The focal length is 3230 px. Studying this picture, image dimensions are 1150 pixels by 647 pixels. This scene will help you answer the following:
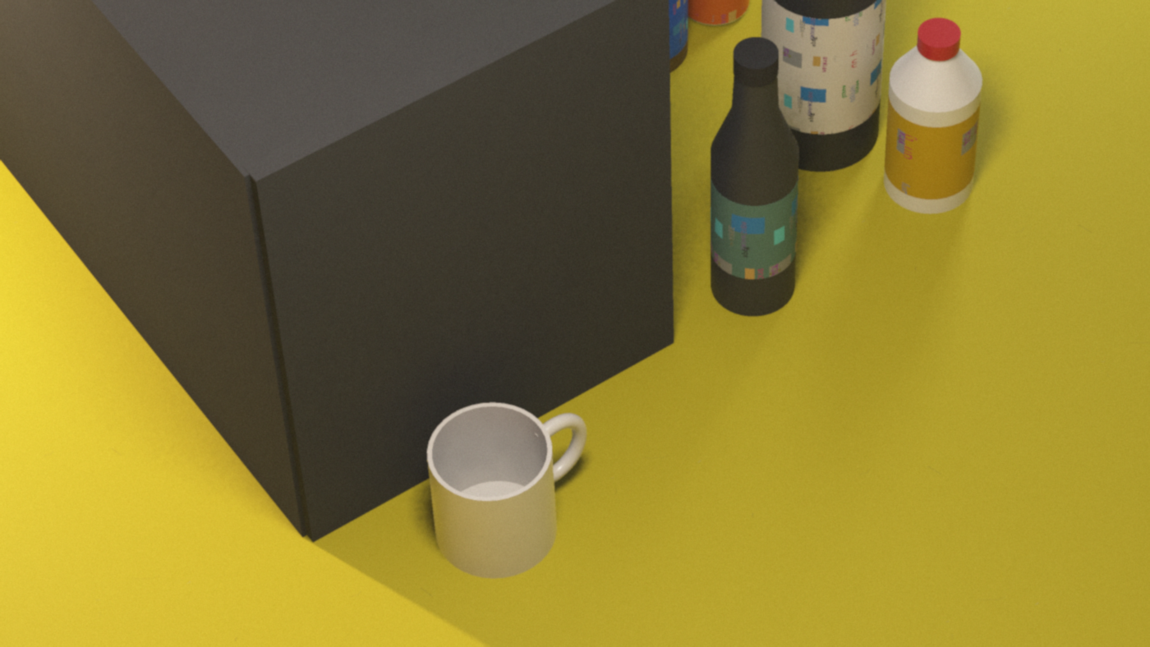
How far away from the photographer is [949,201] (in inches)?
91.76

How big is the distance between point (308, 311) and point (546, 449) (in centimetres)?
20.5

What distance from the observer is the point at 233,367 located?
6.933 ft

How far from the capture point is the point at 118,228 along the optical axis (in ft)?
7.22

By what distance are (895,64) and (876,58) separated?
0.03 metres

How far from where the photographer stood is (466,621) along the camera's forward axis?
2.12 metres

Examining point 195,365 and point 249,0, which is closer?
point 249,0

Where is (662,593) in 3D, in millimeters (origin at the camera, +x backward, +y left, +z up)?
(-2125, -58, -177)

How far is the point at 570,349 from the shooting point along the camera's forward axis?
2.19 metres

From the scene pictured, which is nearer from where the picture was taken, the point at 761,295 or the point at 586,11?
the point at 586,11

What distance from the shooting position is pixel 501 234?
206.6 centimetres

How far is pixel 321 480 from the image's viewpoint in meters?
2.12

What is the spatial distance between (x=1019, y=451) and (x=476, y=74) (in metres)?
0.49

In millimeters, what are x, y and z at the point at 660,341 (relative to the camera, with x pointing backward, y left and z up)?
(-2254, -60, -12)

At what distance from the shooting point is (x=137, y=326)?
228.1cm

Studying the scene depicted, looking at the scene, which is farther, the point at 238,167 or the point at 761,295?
the point at 761,295

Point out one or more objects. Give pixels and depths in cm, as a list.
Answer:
- mug [498,486]: 218.2 cm

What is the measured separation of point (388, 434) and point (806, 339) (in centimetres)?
31.9
